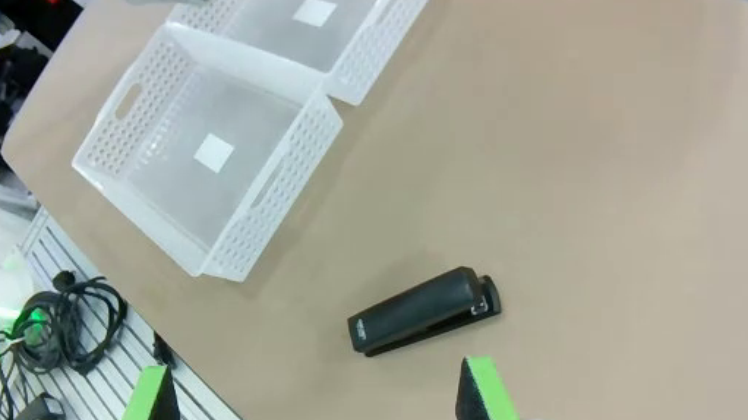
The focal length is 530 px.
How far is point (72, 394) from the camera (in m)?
0.80
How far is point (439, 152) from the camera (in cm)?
47.2
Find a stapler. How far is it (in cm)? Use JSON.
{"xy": [426, 309], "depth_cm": 38.2}
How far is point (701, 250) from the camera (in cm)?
33.3
